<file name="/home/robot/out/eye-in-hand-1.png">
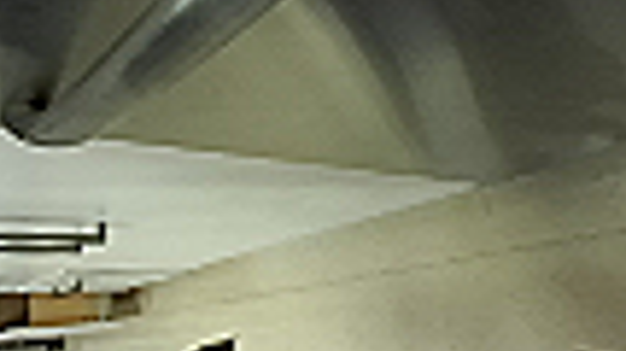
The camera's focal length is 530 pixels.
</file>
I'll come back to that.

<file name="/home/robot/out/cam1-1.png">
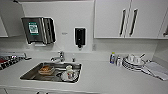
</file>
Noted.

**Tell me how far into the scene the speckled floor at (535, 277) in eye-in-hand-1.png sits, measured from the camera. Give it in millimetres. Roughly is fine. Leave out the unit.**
861

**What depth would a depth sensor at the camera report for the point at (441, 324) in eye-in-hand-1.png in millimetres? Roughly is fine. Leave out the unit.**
980

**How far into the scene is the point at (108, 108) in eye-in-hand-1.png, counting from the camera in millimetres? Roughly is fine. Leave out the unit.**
261

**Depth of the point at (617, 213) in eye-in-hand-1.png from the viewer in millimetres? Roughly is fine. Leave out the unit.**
776

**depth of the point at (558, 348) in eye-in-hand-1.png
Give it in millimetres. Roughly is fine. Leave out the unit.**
828

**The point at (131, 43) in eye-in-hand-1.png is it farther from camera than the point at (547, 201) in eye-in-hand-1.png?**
No

